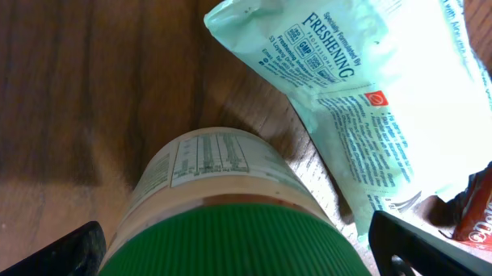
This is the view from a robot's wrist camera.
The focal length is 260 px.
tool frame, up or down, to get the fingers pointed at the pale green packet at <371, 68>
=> Up.
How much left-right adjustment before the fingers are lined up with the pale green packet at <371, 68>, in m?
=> Right 0.040 m.
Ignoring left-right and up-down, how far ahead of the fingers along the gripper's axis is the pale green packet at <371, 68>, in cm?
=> 0.6 cm.
